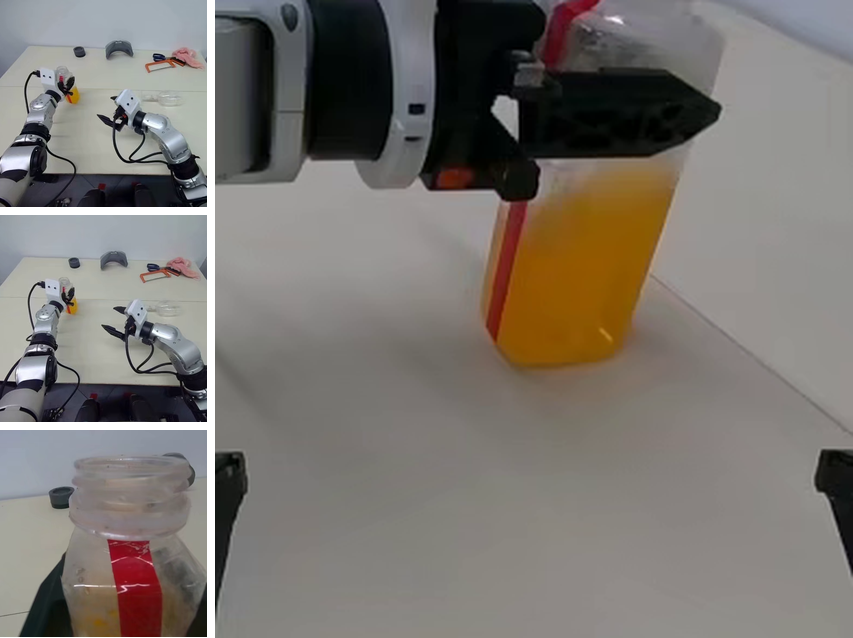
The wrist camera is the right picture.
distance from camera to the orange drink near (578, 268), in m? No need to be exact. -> 0.32 m
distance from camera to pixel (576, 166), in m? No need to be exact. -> 0.29 m
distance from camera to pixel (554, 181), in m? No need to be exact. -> 0.29 m
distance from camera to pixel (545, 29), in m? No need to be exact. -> 0.27 m
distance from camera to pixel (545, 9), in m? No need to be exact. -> 0.27 m
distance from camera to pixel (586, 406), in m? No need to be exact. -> 0.33 m
